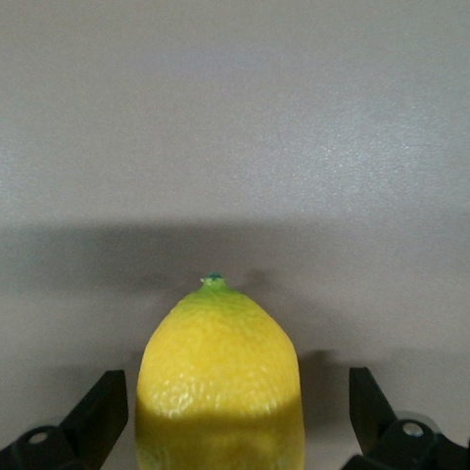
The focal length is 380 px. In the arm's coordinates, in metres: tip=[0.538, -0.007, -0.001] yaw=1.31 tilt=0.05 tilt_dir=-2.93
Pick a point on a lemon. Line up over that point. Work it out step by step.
Lemon: at (218, 405)
Where the gripper would land: (238, 374)
Gap right in the picture ≈ -0.002 m
Gap up in the picture ≈ 0.012 m (as if seen from straight overhead; perspective puts the point's pixel below the landing spot)
Picture right, in the arm's axes = (cos(yaw), sin(yaw)) = (cos(1.31), sin(1.31)) = (0.258, 0.966)
Picture up, in the arm's axes = (-sin(yaw), cos(yaw)) = (-0.966, 0.258)
Move = gap right · picture right + gap up · picture up = -0.002 · (0.258, 0.966) + 0.012 · (-0.966, 0.258) = (-0.012, 0.001) m
Goal = tip + move = (0.538, -0.007) + (-0.012, 0.001) = (0.526, -0.006) m
Length of the move = √((-0.012)² + 0.001²) = 0.012 m
Lined up already (within 0.02 m)? 0.012 < 0.02, so yes
